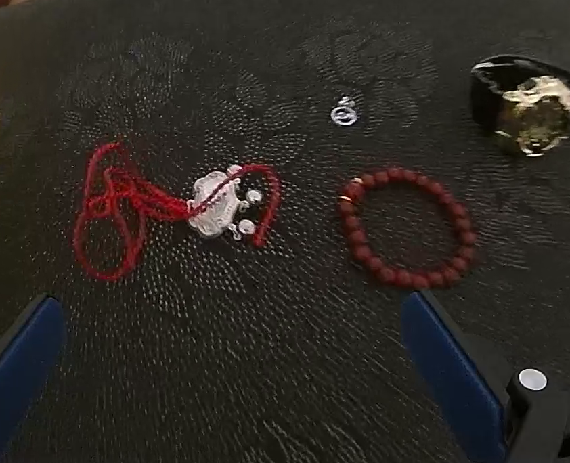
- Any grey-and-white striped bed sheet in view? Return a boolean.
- false
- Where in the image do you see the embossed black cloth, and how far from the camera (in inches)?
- 227,414, 6.0 inches
